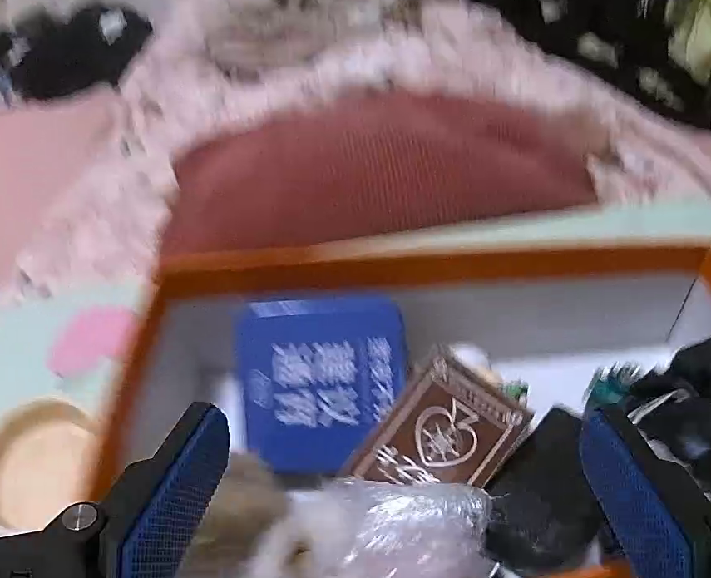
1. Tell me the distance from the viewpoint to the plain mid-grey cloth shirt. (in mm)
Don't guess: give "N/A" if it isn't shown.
N/A
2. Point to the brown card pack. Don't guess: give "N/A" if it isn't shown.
(436, 440)
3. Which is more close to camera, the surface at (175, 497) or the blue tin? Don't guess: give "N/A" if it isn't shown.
the surface at (175, 497)
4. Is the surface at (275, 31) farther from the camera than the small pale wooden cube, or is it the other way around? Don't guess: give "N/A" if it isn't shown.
N/A
